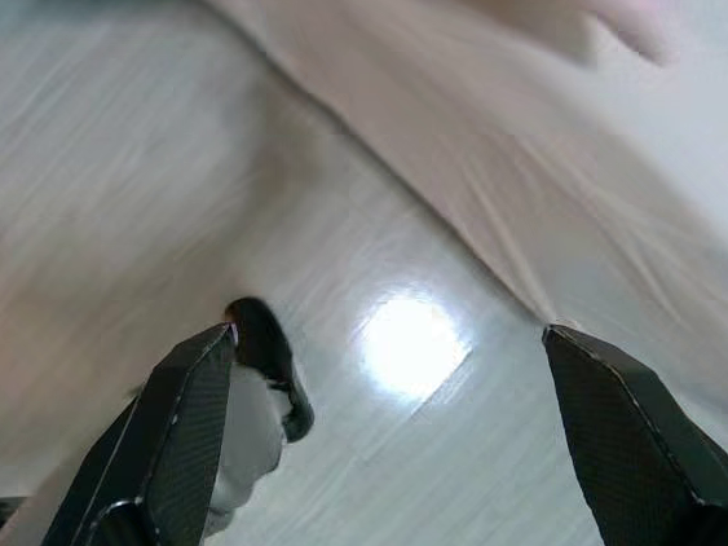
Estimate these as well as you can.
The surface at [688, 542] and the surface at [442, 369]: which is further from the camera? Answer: surface at [442, 369]
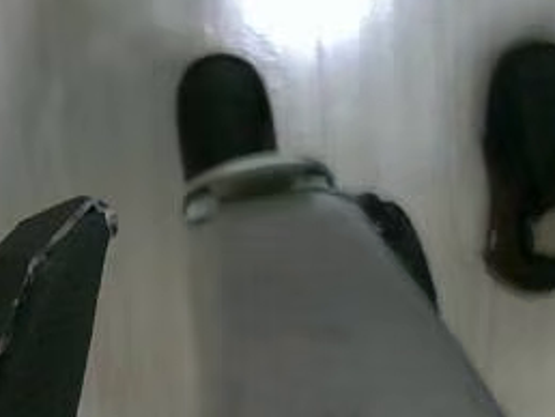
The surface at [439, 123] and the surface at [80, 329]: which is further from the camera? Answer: surface at [439, 123]
